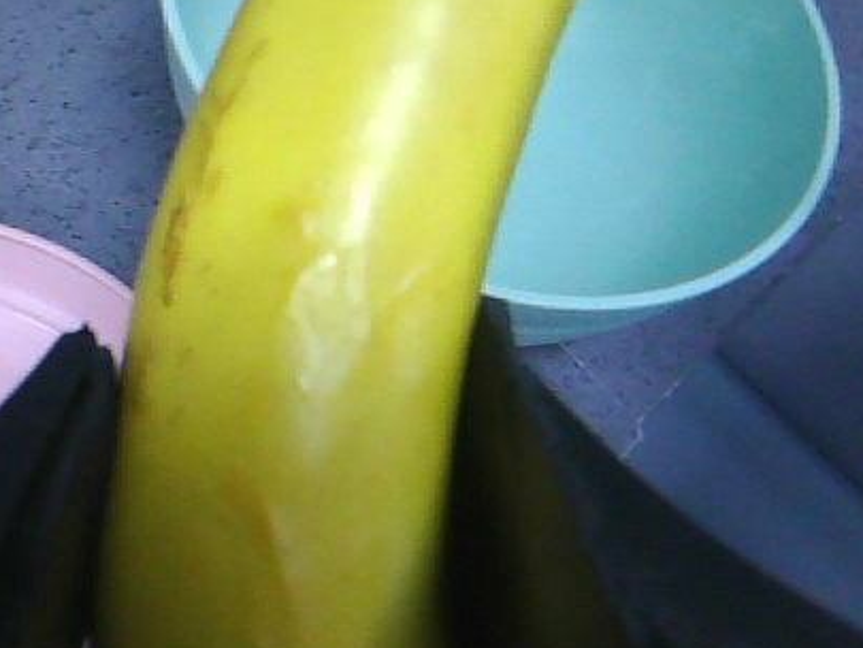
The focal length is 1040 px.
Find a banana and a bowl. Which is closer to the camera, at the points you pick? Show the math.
Banana: at (310, 280), depth ≈ 10.2 cm
Bowl: at (678, 156), depth ≈ 34.0 cm
Depths: 10.2 < 34.0
Answer: banana
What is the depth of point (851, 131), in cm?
43.0
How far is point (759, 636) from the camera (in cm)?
7.0
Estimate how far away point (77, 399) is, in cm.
10.4
